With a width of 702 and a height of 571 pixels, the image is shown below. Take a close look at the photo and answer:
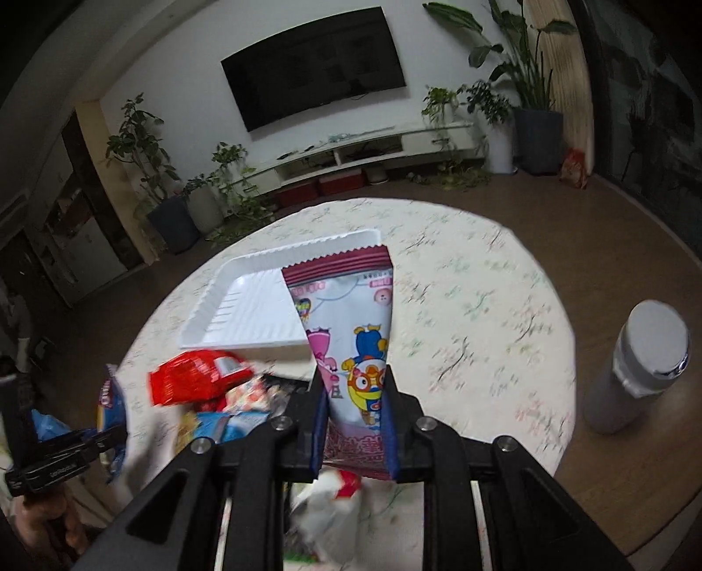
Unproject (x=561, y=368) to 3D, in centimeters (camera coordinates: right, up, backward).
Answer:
(18.4, -5.6, -17.9)

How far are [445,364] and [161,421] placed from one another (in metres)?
0.332

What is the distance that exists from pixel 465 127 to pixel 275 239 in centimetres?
180.7

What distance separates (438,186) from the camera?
174.8 cm

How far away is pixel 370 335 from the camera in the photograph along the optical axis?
94mm

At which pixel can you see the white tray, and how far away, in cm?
[246,303], 38.3 cm

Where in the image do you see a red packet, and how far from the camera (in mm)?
(198,382), 228 mm

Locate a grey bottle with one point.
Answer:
(636, 365)

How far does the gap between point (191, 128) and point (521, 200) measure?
2691mm

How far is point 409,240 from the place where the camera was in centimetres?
38.2

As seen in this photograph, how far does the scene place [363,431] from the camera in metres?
0.096

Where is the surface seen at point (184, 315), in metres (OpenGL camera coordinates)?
(-0.296, -0.019, -0.409)

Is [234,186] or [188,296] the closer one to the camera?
[188,296]

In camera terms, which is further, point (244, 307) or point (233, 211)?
point (233, 211)

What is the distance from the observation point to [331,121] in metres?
1.812

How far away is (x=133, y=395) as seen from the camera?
292 mm

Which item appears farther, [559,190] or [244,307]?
[559,190]

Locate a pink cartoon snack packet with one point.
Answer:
(351,321)

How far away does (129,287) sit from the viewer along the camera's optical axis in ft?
7.174

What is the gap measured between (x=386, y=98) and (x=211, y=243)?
192.4 centimetres

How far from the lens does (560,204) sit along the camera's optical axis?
4.196 ft
